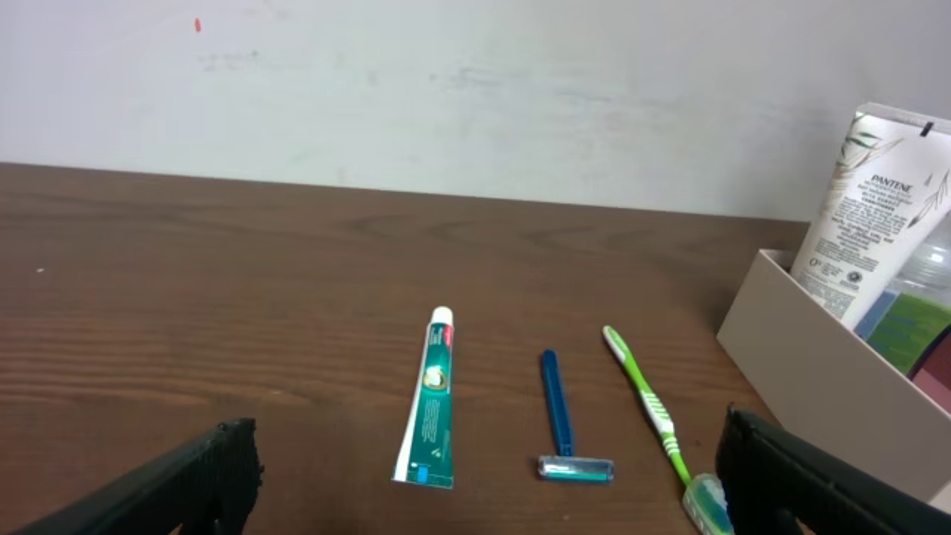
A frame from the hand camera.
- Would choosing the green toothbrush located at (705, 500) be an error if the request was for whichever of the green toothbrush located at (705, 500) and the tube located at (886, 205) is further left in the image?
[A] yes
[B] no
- [B] no
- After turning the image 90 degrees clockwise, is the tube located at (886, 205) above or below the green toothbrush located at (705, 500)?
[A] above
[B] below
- [B] below
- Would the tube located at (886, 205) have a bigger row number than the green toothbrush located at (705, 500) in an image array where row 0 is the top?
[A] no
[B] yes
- [A] no
